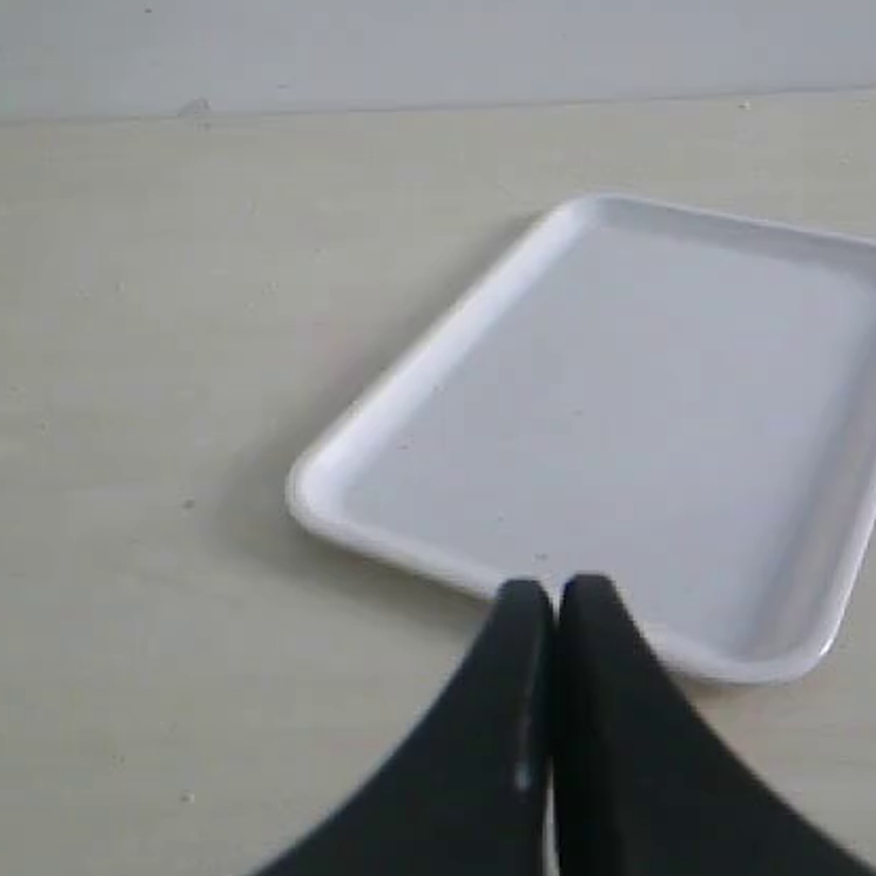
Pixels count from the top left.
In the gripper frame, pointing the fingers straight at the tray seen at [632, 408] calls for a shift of 3.2cm to the right and 8.6cm down.
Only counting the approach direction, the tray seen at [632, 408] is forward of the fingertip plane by 28.3cm.
